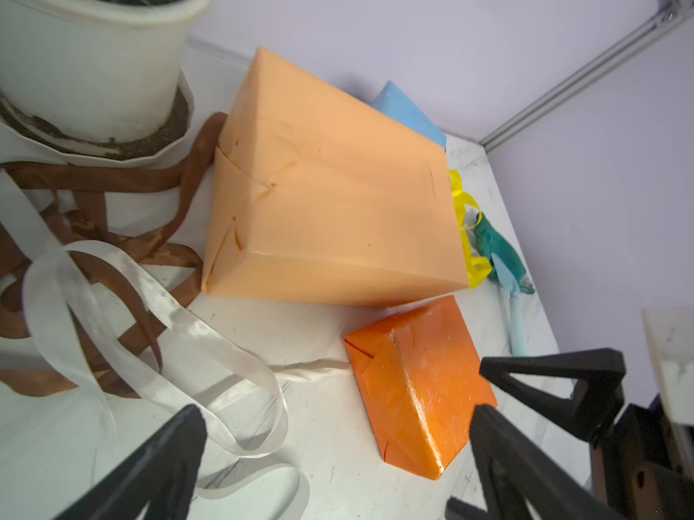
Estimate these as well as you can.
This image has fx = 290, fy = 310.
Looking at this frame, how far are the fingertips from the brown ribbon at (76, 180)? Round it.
Approximately 29cm.
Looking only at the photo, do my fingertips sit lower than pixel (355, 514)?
No.
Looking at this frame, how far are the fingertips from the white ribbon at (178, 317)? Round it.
Approximately 22cm.
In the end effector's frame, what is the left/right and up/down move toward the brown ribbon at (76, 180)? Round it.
Left by 22cm, up by 3cm.
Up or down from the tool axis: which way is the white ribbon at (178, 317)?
Down.
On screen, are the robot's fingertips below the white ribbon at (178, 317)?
Yes.
